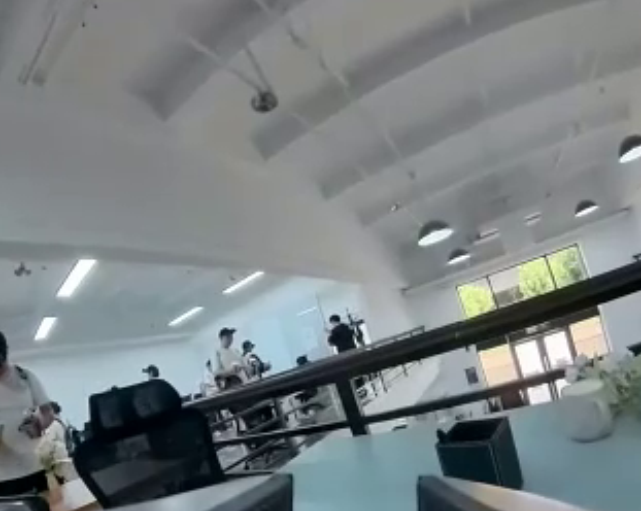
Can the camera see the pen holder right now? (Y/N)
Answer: Y
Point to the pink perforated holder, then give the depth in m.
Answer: not found
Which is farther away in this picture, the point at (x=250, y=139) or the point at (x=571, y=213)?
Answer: point at (x=571, y=213)
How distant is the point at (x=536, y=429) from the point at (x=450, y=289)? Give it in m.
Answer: 6.75
